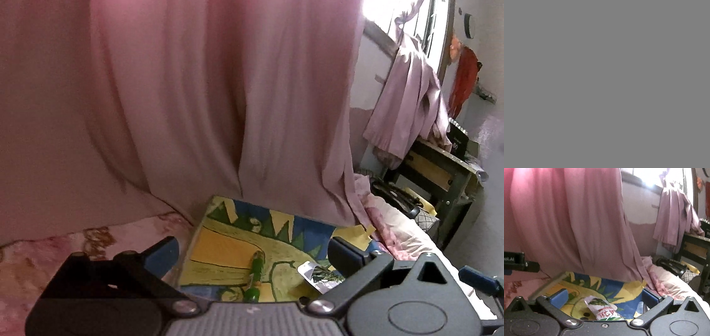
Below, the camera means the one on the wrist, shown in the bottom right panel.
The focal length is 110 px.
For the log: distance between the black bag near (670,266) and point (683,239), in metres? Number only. 0.370
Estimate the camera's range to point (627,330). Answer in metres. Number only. 0.048
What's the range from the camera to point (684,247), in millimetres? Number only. 752
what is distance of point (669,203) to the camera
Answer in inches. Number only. 26.0
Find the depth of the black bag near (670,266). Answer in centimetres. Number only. 56.3
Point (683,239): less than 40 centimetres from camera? no
